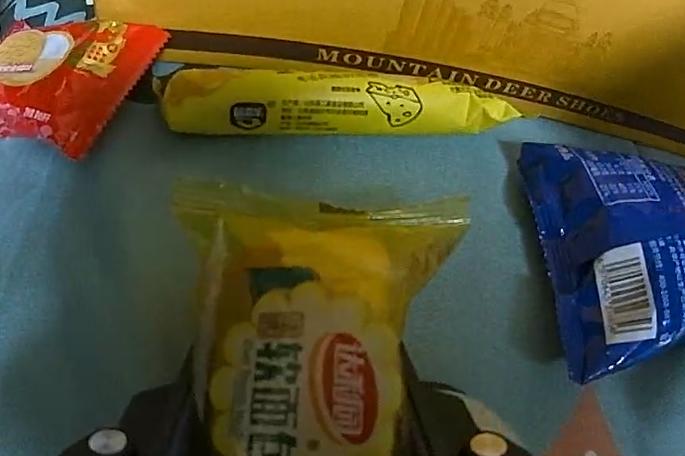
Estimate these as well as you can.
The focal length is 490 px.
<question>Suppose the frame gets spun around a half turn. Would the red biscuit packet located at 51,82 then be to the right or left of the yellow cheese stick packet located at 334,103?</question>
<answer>Right.</answer>
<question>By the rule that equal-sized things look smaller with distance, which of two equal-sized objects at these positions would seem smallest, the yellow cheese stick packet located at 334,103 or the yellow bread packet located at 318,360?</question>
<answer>The yellow cheese stick packet.</answer>
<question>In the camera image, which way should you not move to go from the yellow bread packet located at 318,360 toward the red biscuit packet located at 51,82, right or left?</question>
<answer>Right.</answer>
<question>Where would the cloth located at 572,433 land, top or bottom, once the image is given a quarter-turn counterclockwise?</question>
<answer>Top.</answer>
